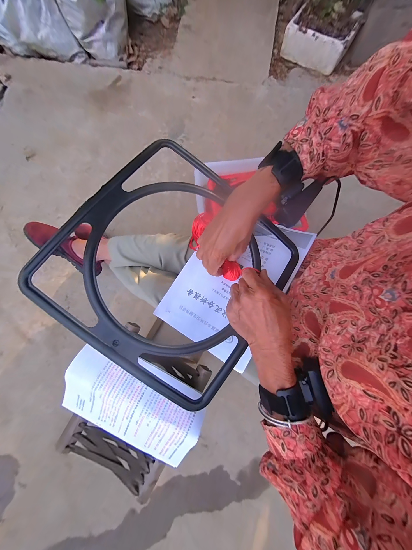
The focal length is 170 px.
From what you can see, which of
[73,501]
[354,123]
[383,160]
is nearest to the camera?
[354,123]

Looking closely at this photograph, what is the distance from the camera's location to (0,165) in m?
0.840

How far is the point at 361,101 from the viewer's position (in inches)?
7.35

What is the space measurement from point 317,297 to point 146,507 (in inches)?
34.98

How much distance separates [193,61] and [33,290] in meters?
1.417

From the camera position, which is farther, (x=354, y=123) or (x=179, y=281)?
(x=179, y=281)

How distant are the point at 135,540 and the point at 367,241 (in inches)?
44.50

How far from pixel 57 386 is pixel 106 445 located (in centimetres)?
39.8

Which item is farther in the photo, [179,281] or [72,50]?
[72,50]

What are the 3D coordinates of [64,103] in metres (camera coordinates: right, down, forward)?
(-0.725, -0.875, 0.886)

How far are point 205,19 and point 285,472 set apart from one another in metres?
1.914

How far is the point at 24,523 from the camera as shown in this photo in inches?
22.29

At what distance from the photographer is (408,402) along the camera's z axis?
5.87 inches

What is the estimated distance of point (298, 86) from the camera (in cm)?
92.1

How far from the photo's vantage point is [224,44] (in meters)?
0.972

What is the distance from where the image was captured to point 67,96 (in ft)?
2.968

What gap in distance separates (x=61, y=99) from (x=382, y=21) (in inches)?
62.61

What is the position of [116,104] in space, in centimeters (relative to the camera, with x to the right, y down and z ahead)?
(-47.1, -90.0, 91.6)

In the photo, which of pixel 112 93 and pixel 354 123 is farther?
pixel 112 93

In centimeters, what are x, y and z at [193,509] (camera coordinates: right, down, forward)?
(-4.3, 82.2, 61.0)

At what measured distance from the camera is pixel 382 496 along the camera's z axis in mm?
167

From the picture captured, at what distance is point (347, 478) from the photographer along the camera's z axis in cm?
19.2

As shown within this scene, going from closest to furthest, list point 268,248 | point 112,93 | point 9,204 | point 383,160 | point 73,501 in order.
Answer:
point 383,160
point 268,248
point 73,501
point 9,204
point 112,93
